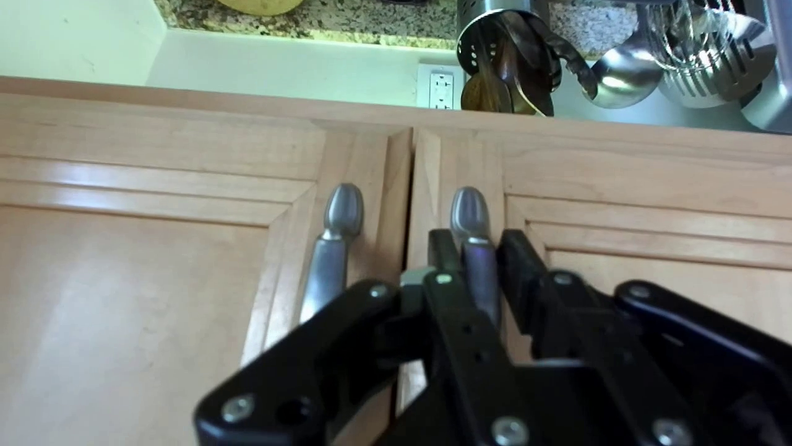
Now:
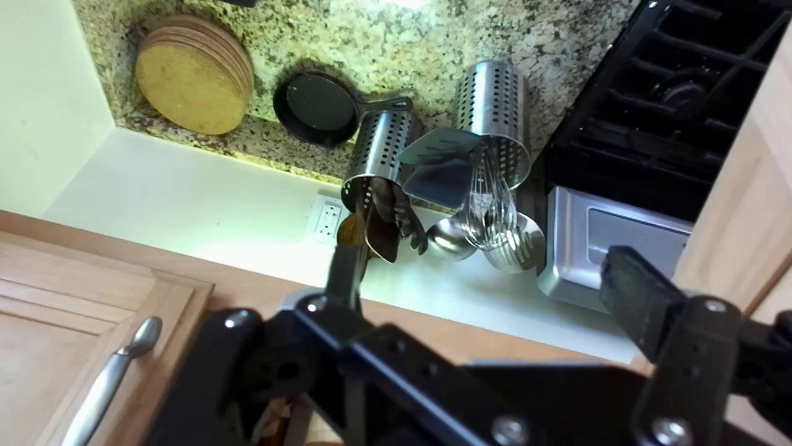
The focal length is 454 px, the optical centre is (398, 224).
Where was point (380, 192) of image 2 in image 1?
[519, 28]
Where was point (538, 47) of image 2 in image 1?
out of view
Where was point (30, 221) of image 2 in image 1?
[112, 88]
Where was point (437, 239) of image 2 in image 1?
[604, 79]
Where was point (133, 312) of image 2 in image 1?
[310, 183]
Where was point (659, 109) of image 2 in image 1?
out of view
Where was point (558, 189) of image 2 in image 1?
out of view
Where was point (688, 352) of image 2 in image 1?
on the gripper
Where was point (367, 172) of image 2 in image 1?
[489, 10]
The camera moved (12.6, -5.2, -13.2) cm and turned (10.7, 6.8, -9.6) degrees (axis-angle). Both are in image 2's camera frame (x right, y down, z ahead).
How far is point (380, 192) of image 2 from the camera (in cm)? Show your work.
Same point in image 1: (519, 28)
Lens distortion: small
With the camera's turn undone = (519, 28) rotated by (-10.7, -6.8, 9.6) degrees = (479, 142)
Disparity in x = 479 − 380 = 99 px
Pixels from centre = 479 − 398 = 81 px
Depth = (focal length × move right − pixels from centre × move ahead) ÷ disparity = (454 × 12.6 − 81 × (-13.2)) ÷ 99 = (5720.4 − (-1069.2)) ÷ 99 = 6789.6 ÷ 99 = 68.6 cm
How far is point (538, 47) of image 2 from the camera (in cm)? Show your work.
Same point in image 1: out of view, so can't triangulate
Estimated depth ≈ 69.8 cm
